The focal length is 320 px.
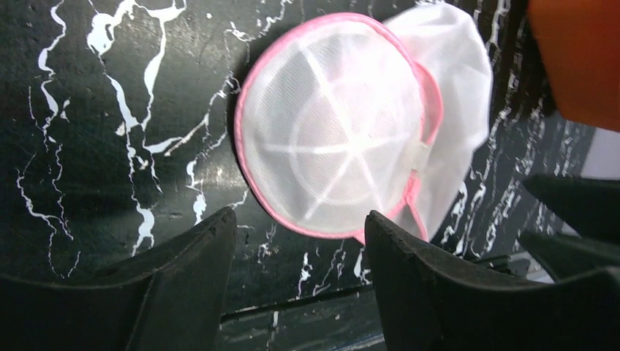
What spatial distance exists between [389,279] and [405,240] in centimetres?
1.6

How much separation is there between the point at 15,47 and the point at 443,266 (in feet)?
0.657

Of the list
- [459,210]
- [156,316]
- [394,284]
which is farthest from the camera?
[459,210]

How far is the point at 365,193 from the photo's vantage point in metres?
0.238

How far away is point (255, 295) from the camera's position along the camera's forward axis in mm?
256

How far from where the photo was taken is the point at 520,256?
529 mm

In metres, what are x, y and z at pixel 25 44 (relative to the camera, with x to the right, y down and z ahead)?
(-0.131, -0.063, 0.147)

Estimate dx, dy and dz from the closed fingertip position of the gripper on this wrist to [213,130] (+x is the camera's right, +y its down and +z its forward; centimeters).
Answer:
(-5.6, -4.9, 5.4)

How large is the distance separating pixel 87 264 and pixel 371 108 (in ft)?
0.663

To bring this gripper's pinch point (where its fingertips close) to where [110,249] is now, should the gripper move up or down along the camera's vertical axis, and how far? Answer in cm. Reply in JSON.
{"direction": "down", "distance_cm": 2.5}

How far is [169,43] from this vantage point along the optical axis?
0.583 ft

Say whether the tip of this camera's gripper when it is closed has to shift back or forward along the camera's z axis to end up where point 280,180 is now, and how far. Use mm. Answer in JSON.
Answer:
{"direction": "forward", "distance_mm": 68}

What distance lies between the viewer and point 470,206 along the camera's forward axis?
0.398m

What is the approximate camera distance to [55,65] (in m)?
0.154

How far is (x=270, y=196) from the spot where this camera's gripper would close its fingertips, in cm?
7.7

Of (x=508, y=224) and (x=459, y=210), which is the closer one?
(x=459, y=210)

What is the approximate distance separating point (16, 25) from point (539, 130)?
559 millimetres

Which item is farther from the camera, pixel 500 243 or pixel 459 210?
pixel 500 243

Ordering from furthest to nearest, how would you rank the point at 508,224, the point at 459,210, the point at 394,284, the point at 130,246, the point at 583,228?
the point at 508,224
the point at 459,210
the point at 583,228
the point at 130,246
the point at 394,284

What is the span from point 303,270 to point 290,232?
0.140ft

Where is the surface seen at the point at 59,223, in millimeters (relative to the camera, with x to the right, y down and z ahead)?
(-135, 25, 172)

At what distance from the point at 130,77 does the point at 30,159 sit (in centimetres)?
6.4

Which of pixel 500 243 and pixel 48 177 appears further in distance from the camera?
pixel 500 243

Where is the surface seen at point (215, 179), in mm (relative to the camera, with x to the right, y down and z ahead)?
(-60, 1, 213)

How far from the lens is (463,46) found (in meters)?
0.248

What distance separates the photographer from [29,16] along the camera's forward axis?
0.145 m

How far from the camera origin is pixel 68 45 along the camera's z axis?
15.5cm
